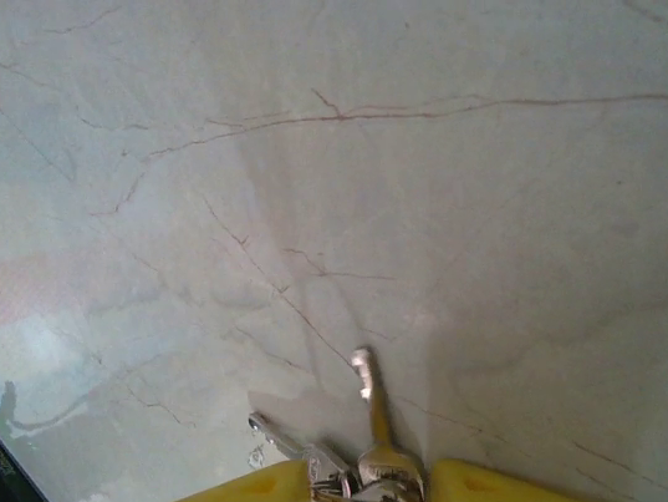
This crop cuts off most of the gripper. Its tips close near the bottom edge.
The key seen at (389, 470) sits 0.005 meters from the gripper's fingertips.
